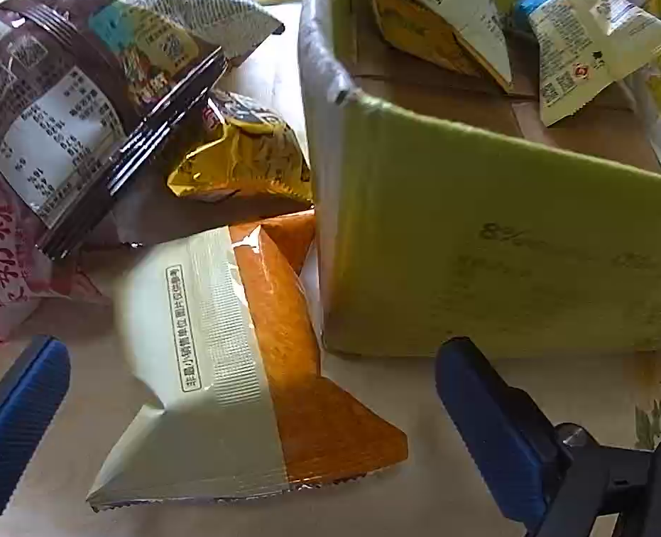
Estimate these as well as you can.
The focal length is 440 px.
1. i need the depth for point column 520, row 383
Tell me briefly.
Depth: 6.9 inches.
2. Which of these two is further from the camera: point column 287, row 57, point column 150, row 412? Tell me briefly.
Point column 287, row 57 is the more distant one.
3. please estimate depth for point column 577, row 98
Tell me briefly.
Maybe 9.3 inches.
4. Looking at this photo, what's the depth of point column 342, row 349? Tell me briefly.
About 6.8 inches.
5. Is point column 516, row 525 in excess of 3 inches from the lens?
yes
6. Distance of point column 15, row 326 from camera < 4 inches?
no
